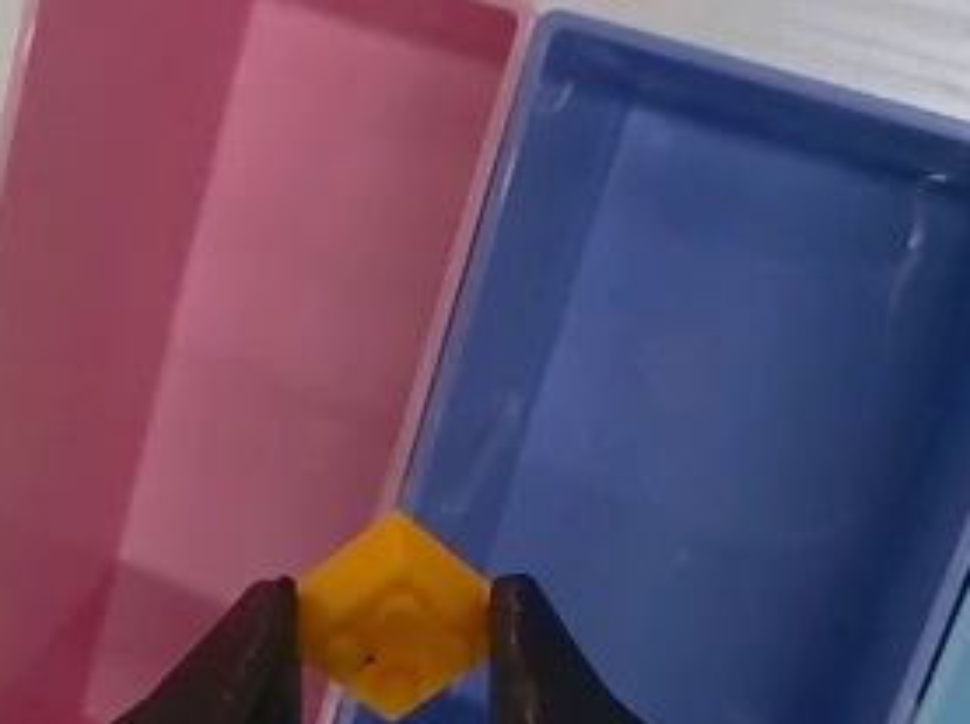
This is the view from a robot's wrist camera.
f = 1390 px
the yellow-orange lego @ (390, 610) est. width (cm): 1.8
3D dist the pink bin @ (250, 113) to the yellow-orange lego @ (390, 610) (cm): 14.8
